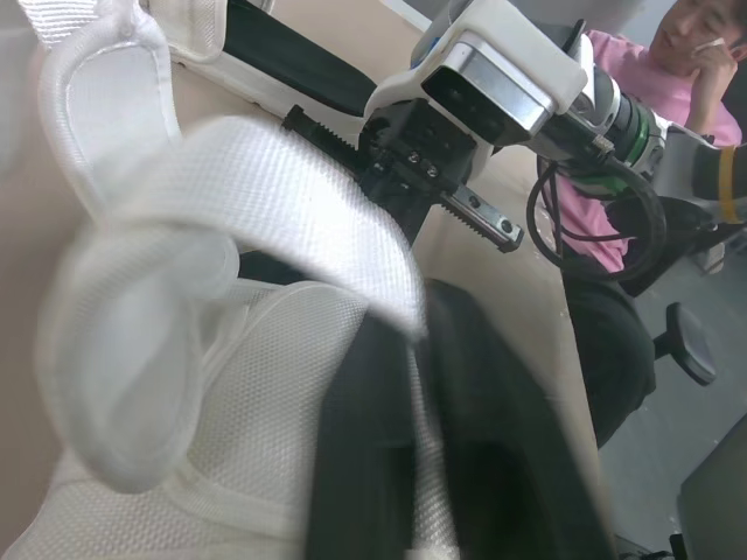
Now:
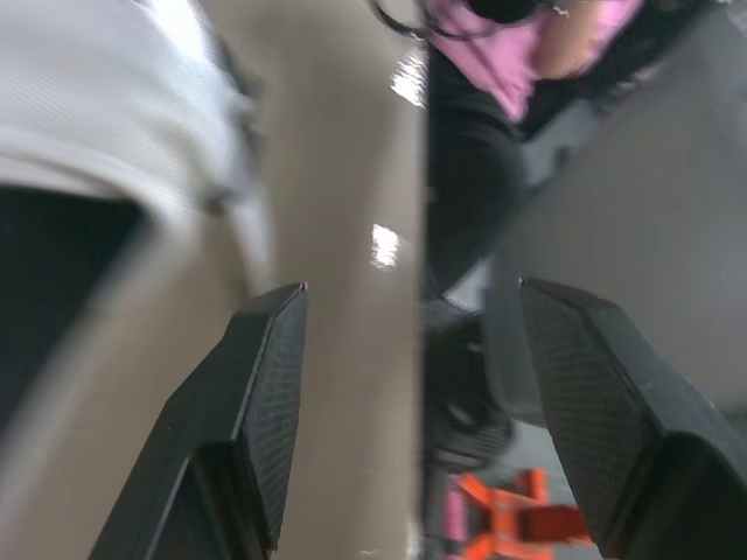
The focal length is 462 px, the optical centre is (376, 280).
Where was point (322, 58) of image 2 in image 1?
[481, 288]
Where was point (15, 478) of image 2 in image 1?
out of view
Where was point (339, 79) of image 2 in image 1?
[498, 308]
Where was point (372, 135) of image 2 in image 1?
[539, 365]
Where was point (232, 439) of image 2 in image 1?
on the gripper
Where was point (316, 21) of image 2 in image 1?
[469, 250]
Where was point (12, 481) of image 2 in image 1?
out of view
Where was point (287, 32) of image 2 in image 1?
[449, 268]
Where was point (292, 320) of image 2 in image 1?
on the gripper
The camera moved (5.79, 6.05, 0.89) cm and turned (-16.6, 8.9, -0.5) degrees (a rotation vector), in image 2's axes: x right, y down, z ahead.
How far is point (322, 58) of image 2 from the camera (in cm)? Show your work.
Match in image 1: (481, 288)
Lens distortion: small
Without the rotation = (481, 288) rotated by (16.6, -8.9, 0.5) degrees = (410, 153)
Disparity in y = 153 - 58 = 95 px
Pixels from centre = 153 - 280 = -127 px
Depth = (focal length * move down - pixels from centre * move ahead) / disparity = (462 * 6.05 - (-127) * 0.89) / 95 = (2795.1 - (-113.03)) / 95 = 2908.13 / 95 = 30.6 cm
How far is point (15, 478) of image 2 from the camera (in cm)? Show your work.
Match in image 1: out of view, so can't triangulate
Depth by eye ~ 12.1 cm
